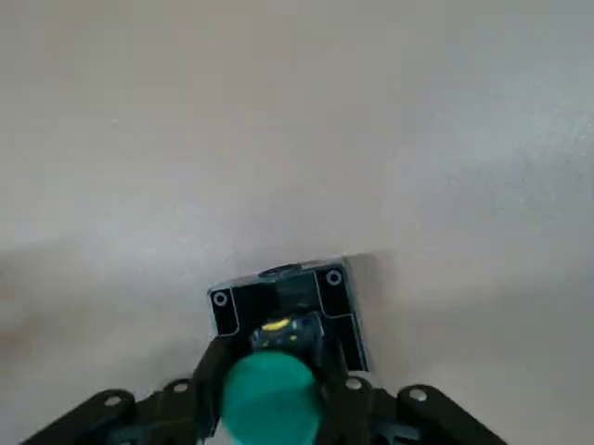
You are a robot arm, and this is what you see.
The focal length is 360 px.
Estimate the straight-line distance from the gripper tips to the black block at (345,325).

The separation between the fingertips and the black block at (345,325) measures 33 millimetres.

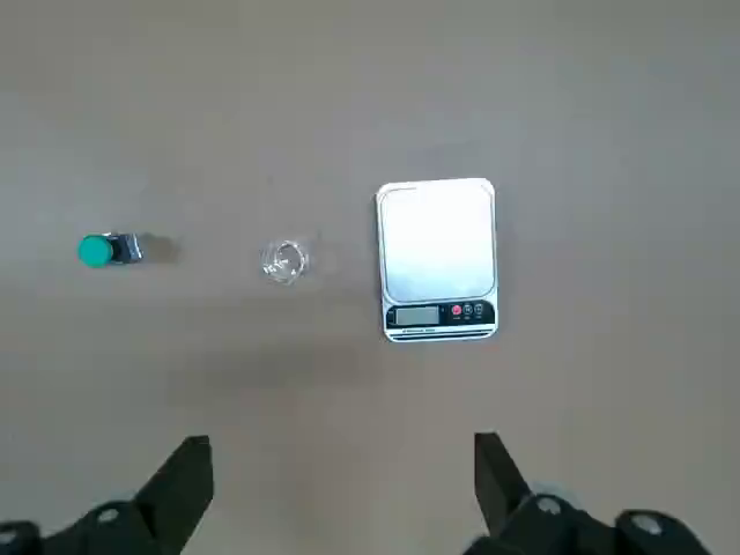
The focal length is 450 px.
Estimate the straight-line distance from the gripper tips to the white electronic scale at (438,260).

The separation between the fingertips and the white electronic scale at (438,260) measures 423 millimetres.

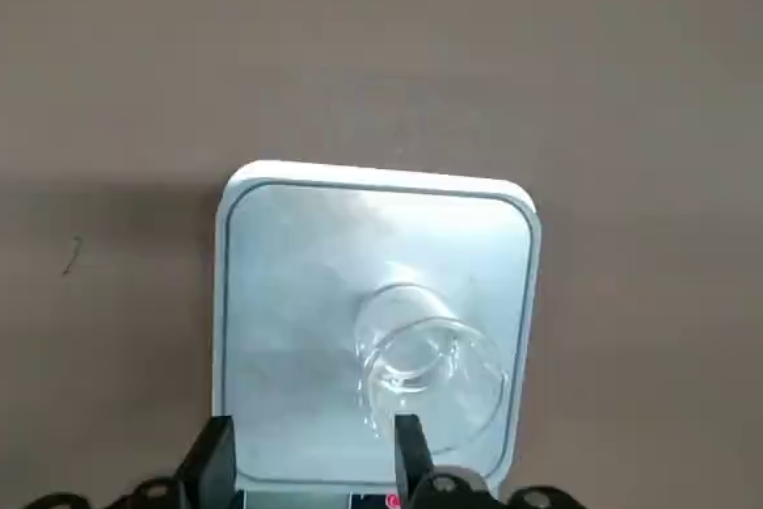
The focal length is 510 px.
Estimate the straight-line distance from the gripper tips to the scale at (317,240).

The separation between the fingertips and the scale at (317,240) measures 91 millimetres.

